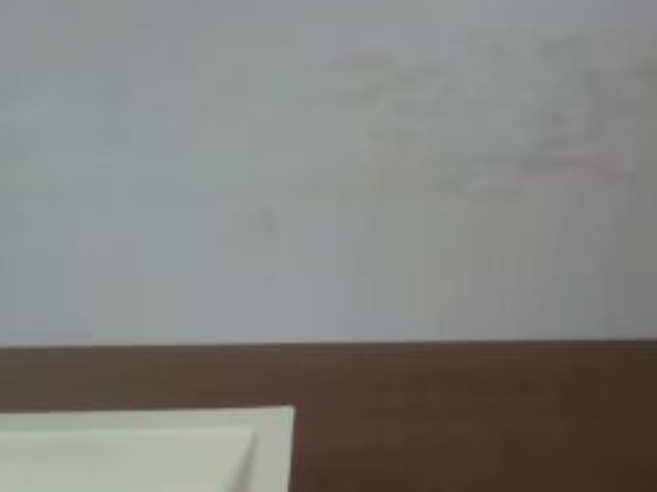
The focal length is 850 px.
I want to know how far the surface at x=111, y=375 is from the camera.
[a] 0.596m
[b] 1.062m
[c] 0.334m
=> a
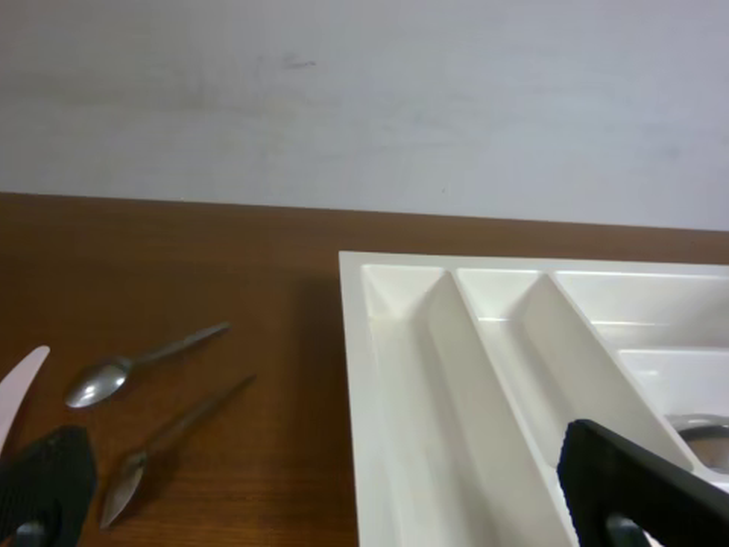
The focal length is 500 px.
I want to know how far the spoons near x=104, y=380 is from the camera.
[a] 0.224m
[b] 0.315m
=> b
